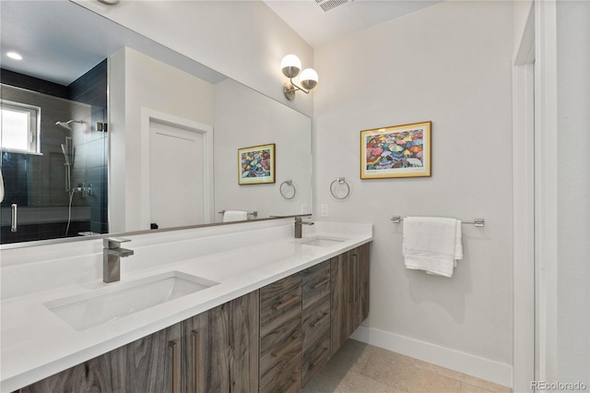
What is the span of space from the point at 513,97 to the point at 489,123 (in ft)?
0.60

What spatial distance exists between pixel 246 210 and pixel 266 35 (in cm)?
132

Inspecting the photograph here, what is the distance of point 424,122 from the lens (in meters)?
1.99

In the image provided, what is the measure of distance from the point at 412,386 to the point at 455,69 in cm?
214

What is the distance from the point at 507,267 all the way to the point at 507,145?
0.79 metres

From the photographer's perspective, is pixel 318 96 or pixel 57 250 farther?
pixel 318 96

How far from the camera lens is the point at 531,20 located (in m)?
1.23

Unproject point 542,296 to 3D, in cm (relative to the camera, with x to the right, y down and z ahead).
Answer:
(87, 35, 94)

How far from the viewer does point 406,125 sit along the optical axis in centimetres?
205

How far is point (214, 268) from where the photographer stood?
1.24 m

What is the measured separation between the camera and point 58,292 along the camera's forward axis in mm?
933

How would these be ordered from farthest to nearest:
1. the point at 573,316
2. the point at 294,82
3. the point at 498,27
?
the point at 294,82 > the point at 498,27 > the point at 573,316

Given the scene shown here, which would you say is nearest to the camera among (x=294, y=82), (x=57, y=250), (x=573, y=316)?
(x=573, y=316)

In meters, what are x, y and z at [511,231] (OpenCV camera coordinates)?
(1.39, 0.22, 1.73)

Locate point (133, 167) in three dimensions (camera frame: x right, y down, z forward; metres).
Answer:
(-0.74, -0.13, 1.23)

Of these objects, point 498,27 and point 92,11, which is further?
point 498,27

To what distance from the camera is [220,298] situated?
905mm

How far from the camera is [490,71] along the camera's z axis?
70.4 inches

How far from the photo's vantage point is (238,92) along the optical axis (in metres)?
1.77

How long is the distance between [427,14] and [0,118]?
8.19 feet

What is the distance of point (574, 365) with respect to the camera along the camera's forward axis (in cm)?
78

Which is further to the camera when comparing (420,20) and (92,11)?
(420,20)

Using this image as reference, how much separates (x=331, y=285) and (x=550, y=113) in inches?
49.4
